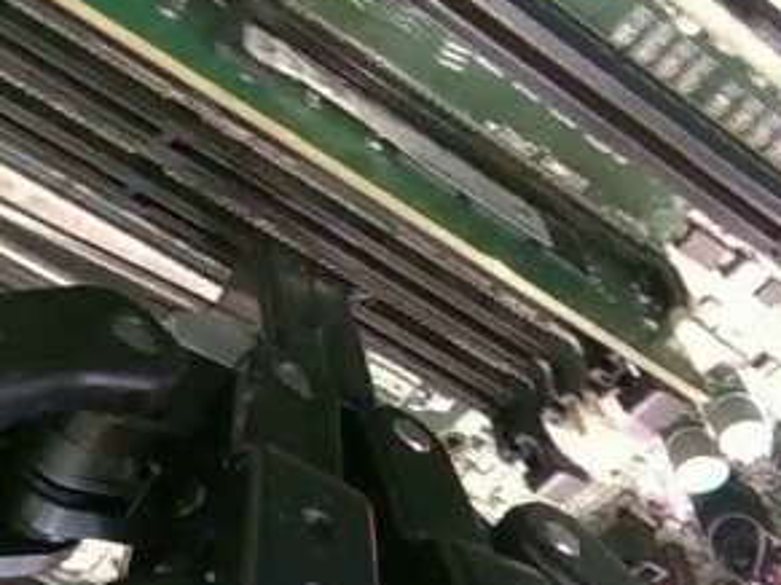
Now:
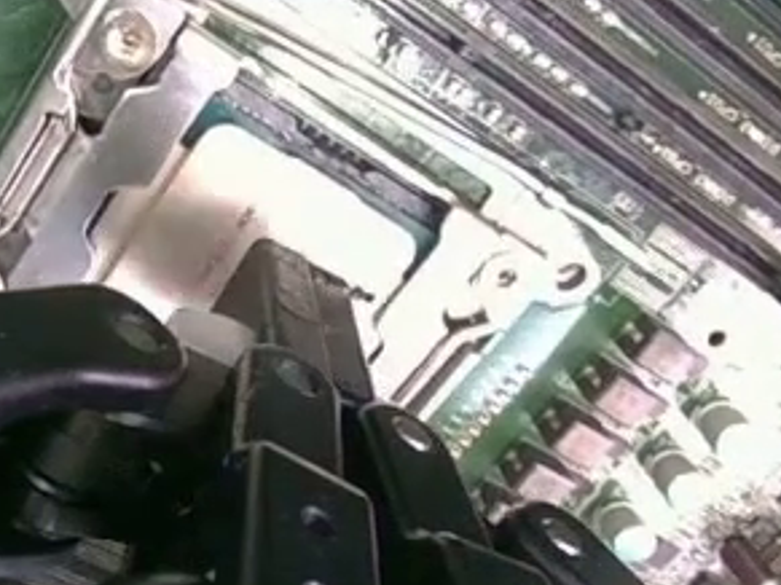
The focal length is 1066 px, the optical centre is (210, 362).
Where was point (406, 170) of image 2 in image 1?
hidden
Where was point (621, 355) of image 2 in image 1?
hidden
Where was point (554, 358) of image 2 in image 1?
hidden
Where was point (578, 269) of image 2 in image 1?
hidden
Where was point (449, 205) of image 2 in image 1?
hidden
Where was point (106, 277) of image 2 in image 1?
out of view
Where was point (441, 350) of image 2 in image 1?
hidden
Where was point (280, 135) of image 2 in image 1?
out of view
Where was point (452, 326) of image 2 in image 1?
hidden
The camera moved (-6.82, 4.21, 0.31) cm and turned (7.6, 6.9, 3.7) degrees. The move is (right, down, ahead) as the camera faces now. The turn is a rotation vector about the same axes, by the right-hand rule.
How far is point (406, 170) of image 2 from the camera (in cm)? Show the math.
Match in image 1: hidden, so can't triangulate
Depth ≈ 16.2 cm
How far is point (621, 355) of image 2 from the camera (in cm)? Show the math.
Match in image 1: hidden, so can't triangulate
Depth ≈ 18.6 cm
